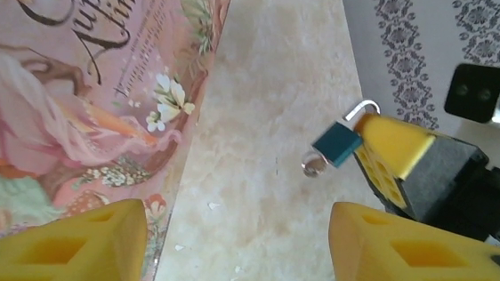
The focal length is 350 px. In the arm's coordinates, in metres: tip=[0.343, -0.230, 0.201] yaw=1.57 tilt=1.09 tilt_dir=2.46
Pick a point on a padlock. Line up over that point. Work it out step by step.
Padlock: at (337, 141)
Spot straight below the gripper: (63, 210)
Gap right in the image ≈ 0.137 m
Gap up in the image ≈ 0.042 m
Image right, in the arm's axes = (cos(yaw), sin(yaw)) = (cos(1.57), sin(1.57)) = (0.001, 1.000)
Image up, in the arm's axes = (-sin(yaw), cos(yaw)) = (-1.000, 0.001)
Move = gap right * image right + gap up * image up = 0.137 * (0.001, 1.000) + 0.042 * (-1.000, 0.001) = (-0.042, 0.137) m
Goal = tip + move = (0.343, -0.230) + (-0.042, 0.137) = (0.301, -0.093) m
Distance to move = sqrt((-0.042)^2 + 0.137^2) = 0.143 m
Lined up already (within 0.02 m)? 0.143 >= 0.02, so no
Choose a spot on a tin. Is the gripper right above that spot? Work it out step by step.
Tin: at (63, 52)
Spot straight below the gripper: (63, 210)
Gap right in the image ≈ -0.012 m
Gap up in the image ≈ 0.073 m
Image right, in the arm's axes = (cos(yaw), sin(yaw)) = (cos(1.57), sin(1.57)) = (0.001, 1.000)
Image up, in the arm's axes = (-sin(yaw), cos(yaw)) = (-1.000, 0.001)
Move = gap right * image right + gap up * image up = -0.012 * (0.001, 1.000) + 0.073 * (-1.000, 0.001) = (-0.073, -0.012) m
Goal = tip + move = (0.343, -0.230) + (-0.073, -0.012) = (0.270, -0.242) m
Distance to move = sqrt((-0.073)^2 + (-0.012)^2) = 0.074 m
Lined up (within 0.02 m)? 0.074 >= 0.02, so no
